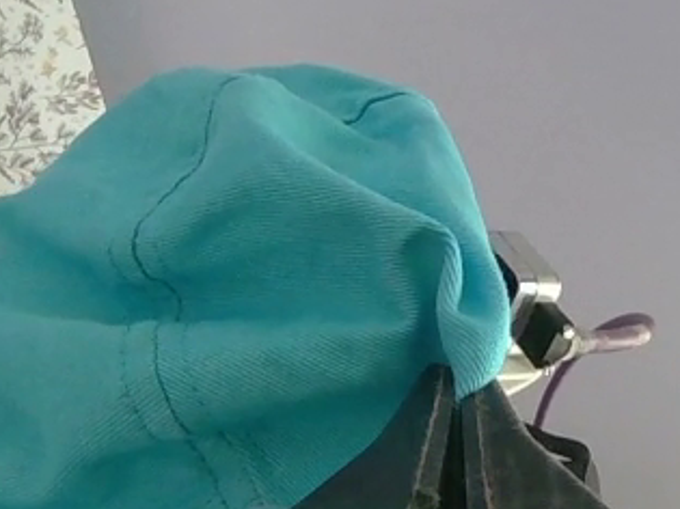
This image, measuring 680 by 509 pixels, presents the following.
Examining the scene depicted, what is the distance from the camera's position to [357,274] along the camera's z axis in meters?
0.155

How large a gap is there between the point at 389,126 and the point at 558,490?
0.109m

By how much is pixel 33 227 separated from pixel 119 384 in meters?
0.042

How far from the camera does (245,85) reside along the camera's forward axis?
175 mm

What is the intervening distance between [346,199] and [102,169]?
58 millimetres

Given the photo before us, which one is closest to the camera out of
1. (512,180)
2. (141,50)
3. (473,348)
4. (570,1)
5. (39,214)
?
(473,348)

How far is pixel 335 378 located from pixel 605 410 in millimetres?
723

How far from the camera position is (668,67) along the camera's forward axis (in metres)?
0.679

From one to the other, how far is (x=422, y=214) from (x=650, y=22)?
601 mm

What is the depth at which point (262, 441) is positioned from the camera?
0.527 ft

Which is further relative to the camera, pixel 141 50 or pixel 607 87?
pixel 141 50

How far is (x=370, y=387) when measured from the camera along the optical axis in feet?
0.504

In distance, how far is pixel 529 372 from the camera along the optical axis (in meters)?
0.345

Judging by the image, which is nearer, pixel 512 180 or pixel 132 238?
pixel 132 238

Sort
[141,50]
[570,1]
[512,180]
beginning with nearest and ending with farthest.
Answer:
[570,1]
[512,180]
[141,50]

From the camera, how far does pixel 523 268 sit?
0.350 metres

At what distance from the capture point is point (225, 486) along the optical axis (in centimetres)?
16.0

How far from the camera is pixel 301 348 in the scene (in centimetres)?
15.4

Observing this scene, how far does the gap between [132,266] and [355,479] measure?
0.092m

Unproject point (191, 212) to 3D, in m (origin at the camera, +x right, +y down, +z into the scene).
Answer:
(-0.027, -0.008, 0.164)

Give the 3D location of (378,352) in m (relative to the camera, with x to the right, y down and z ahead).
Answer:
(0.007, 0.018, 0.151)

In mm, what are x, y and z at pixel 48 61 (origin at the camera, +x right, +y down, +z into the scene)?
(-247, -166, 768)

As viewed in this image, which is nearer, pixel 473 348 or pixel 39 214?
pixel 473 348
